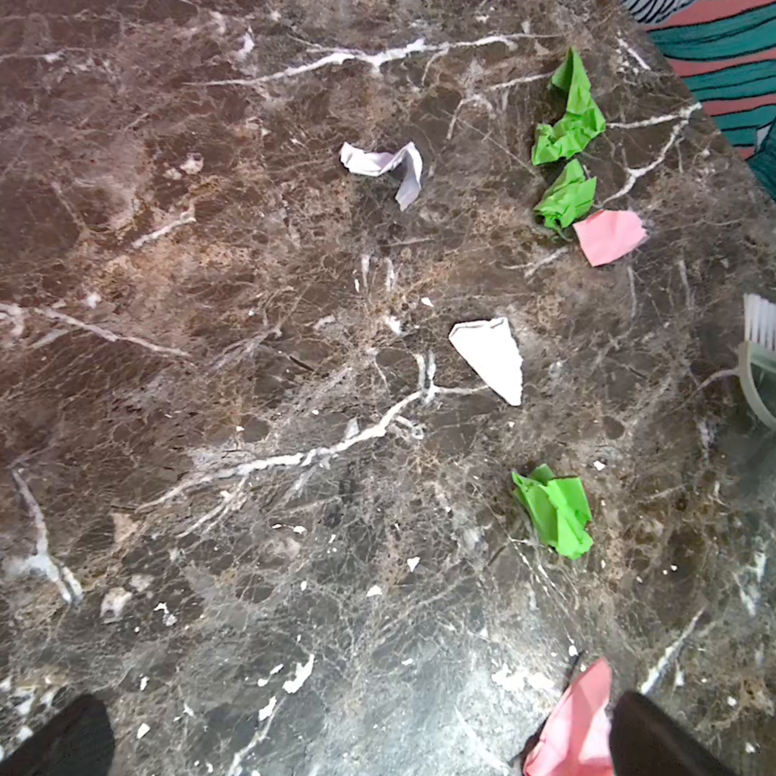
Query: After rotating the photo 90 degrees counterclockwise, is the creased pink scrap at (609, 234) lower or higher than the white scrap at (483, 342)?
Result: Higher.
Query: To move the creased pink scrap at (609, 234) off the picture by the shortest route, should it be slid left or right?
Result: Right.
